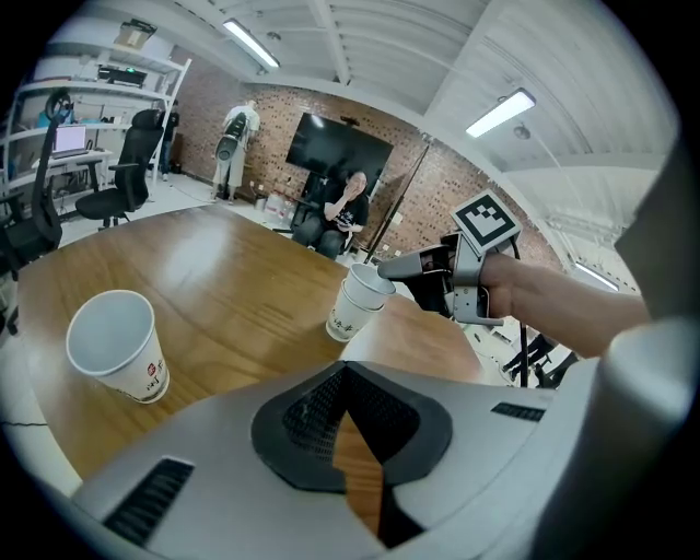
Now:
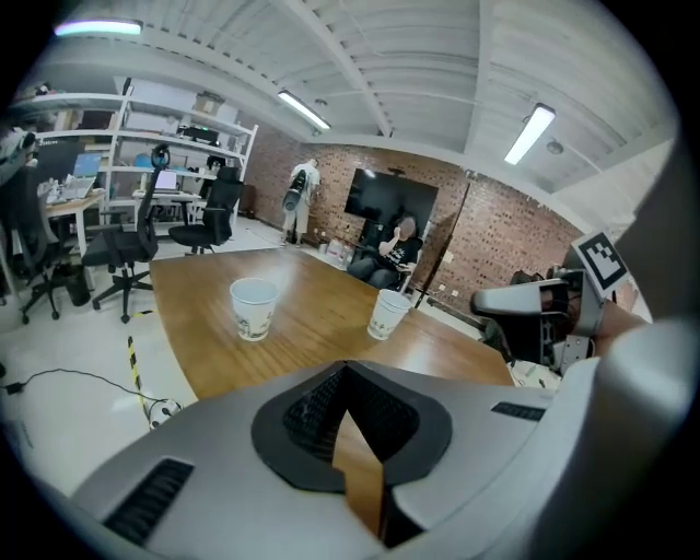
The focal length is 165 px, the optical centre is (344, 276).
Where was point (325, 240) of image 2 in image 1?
[263, 194]
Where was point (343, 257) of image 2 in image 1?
[284, 214]
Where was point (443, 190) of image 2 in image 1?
[397, 149]
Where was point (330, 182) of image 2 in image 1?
[271, 127]
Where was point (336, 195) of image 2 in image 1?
[277, 143]
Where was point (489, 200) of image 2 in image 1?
[441, 167]
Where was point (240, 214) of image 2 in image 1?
[162, 169]
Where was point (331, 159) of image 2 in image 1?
[275, 101]
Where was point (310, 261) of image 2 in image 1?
[237, 224]
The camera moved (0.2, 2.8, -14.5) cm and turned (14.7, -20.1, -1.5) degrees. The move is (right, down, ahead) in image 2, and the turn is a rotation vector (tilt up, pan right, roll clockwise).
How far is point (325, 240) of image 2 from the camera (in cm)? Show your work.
Same point in image 1: (263, 194)
Lens distortion: too large to triangulate
Estimated depth ~ 360.7 cm
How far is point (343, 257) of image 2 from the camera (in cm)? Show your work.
Same point in image 1: (284, 214)
Lens distortion: small
With the camera's turn undone = (284, 214) rotated by (-14.7, 20.1, 1.5) degrees = (347, 261)
Shift in x = 347 - 343 = 4 px, too small to triangulate
Estimated depth ~ 298.1 cm
